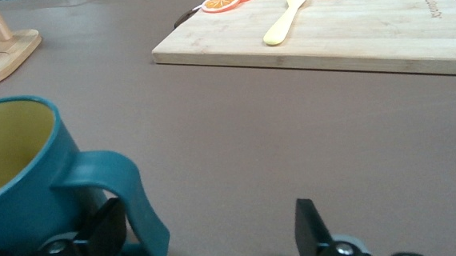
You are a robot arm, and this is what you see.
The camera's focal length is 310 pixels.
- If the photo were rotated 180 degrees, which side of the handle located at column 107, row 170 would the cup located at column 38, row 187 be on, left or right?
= right
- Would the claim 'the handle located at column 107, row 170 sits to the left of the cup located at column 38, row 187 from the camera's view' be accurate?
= no
